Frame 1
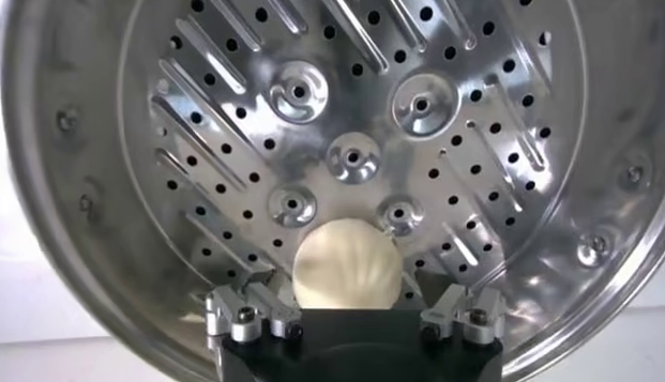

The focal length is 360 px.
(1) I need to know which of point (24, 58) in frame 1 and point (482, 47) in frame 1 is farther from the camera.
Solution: point (482, 47) in frame 1
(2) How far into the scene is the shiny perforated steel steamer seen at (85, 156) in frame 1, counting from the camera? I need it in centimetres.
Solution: 18.3
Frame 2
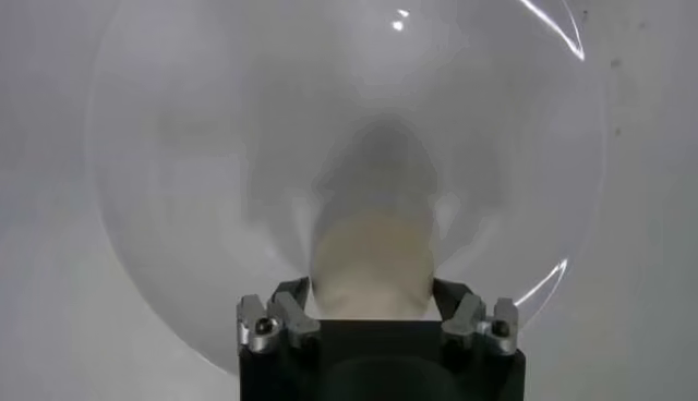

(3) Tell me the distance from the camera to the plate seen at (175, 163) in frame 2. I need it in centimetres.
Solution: 22.7
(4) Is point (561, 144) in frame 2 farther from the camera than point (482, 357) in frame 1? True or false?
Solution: true
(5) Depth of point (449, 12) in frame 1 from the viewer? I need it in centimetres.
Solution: 18.7
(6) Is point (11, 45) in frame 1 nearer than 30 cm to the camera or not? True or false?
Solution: true
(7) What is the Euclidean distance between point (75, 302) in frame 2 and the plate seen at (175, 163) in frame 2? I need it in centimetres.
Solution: 11.3
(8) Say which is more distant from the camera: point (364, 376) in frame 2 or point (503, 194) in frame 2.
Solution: point (503, 194) in frame 2
